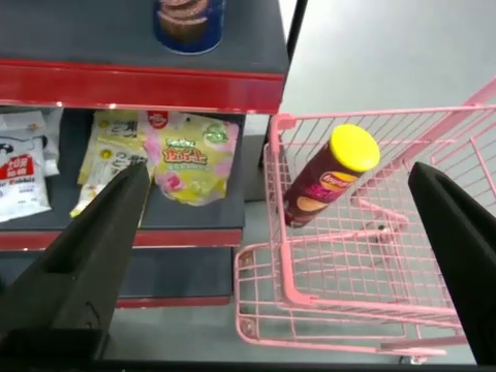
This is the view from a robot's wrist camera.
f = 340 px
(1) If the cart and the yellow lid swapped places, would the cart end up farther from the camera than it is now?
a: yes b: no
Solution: b
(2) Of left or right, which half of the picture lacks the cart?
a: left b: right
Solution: a
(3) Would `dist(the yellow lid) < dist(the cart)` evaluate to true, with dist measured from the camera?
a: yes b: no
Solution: a
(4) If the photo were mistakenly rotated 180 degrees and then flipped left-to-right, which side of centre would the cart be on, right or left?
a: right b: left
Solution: a
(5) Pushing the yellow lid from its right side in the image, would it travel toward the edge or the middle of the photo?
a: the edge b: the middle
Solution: b
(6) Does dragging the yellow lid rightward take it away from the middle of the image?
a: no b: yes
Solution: b
